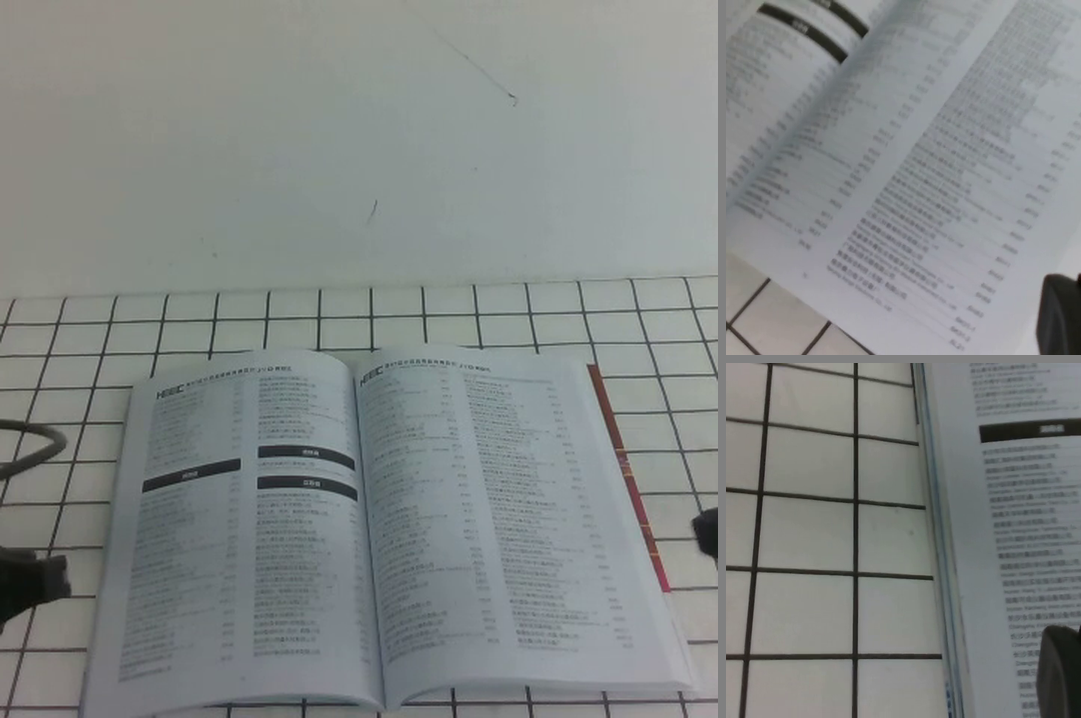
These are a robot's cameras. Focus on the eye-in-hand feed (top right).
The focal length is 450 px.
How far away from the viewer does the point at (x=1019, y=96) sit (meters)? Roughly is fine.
0.29 m.
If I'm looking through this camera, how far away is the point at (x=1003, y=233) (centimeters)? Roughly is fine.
25 cm.
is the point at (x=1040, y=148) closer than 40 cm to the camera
Yes.
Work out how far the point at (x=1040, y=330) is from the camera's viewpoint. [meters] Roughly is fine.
0.12 m.
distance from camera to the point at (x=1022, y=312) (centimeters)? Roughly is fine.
23 cm.
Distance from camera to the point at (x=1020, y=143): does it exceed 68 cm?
No.
